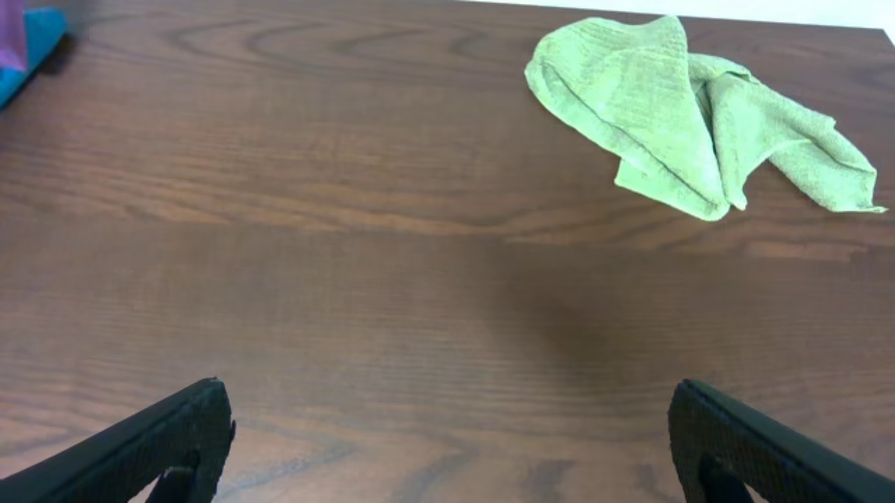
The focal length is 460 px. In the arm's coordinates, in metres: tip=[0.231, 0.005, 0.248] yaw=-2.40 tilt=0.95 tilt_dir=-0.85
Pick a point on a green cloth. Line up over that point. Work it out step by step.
Green cloth: at (673, 106)
Where the gripper would land: (434, 481)
Gap right in the image ≈ 0.219 m
Gap up in the image ≈ 0.312 m
Image right, in the arm's axes = (cos(yaw), sin(yaw)) = (cos(-2.40), sin(-2.40)) = (-0.737, -0.675)
Image up, in the arm's axes = (-sin(yaw), cos(yaw)) = (0.675, -0.737)
Move = gap right × image right + gap up × image up = 0.219 × (-0.737, -0.675) + 0.312 × (0.675, -0.737) = (0.049, -0.378) m
Goal = tip + move = (0.231, 0.005) + (0.049, -0.378) = (0.280, -0.373) m
Distance to move = √(0.049² + (-0.378)²) = 0.381 m
Lined up before moving (within 0.02 m)? 0.381 ≥ 0.02, so no
